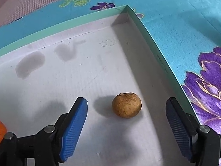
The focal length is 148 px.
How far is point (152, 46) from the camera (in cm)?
16.8
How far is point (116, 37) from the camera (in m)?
0.21
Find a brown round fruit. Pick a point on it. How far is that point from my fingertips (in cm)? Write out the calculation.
Where the fingertips would meet: at (126, 102), depth ~ 12.9 cm
Brown round fruit: at (127, 105), depth ~ 12.8 cm
Ahead = object depth - fingertip depth = 12.8 - 12.9 = -0.1 cm
Right of the fingertips ~ 0.0 cm
Down from the fingertips ~ 0.2 cm
Distance = sqrt(ahead**2 + right**2 + down**2) = sqrt((-0.1)**2 + 0.0**2 + 0.2**2) = 0.2 cm
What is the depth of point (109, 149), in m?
0.12
